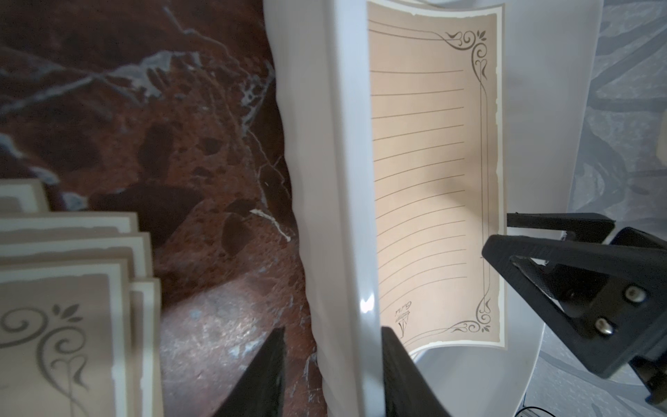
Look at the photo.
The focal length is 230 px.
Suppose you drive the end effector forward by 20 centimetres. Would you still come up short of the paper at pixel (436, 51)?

No.

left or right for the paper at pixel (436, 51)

It's right for the paper at pixel (436, 51).

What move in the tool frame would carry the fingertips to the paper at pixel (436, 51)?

It's 7.2 centimetres to the right, 10.5 centimetres up and 12.6 centimetres forward in the gripper's frame.

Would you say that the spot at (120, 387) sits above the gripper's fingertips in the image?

No.

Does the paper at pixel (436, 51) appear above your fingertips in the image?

Yes.

